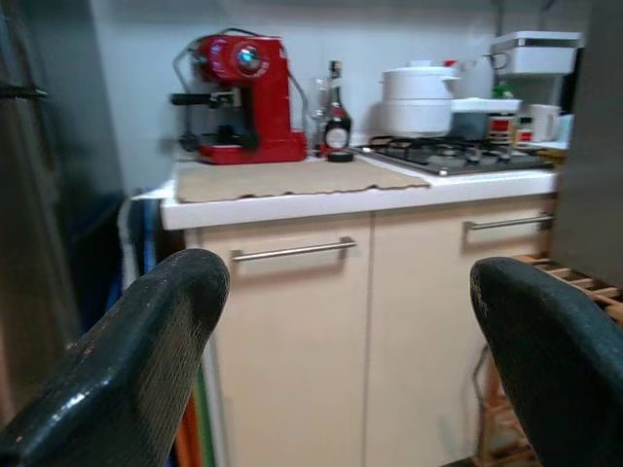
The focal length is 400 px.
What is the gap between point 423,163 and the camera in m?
0.824

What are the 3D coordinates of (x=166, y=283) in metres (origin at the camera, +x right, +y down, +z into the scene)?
(-0.028, 0.010, 0.076)

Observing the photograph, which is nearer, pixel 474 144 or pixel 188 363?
pixel 188 363

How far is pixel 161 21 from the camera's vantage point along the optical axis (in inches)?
38.87

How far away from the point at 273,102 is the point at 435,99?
1.351 ft

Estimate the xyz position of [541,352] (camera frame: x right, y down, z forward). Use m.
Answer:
(0.042, 0.022, 0.073)

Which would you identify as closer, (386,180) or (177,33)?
(386,180)

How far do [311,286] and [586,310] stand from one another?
2.098 ft

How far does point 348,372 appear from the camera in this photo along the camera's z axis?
791 mm

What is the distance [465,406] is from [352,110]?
34.04 inches

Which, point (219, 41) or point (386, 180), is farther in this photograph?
point (219, 41)

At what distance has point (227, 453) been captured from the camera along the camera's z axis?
777mm

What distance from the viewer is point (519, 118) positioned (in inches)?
43.39

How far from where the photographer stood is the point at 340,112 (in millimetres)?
1080

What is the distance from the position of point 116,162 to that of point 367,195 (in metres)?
0.707

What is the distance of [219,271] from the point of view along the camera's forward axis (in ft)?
0.314

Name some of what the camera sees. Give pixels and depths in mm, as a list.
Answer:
- red coffee machine (238,97): 969 mm
- counter (292,204): 634 mm
- white pot (419,97): 998 mm

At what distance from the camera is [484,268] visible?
0.323 feet
